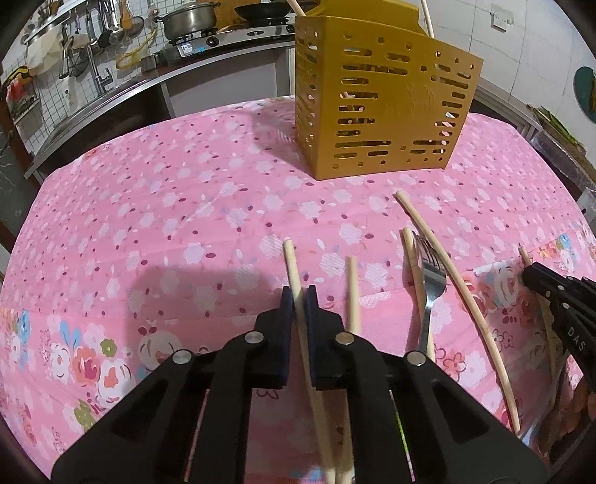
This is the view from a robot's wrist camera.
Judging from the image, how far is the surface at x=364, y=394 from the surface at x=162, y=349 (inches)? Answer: 4.5 inches.
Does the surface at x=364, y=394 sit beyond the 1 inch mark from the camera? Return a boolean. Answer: True
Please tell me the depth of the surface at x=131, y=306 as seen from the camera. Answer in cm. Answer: 11.9 centimetres.
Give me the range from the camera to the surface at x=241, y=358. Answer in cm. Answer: 6.2 centimetres.
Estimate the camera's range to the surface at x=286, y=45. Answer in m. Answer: 0.760 metres.
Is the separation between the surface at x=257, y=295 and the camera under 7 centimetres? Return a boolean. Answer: False
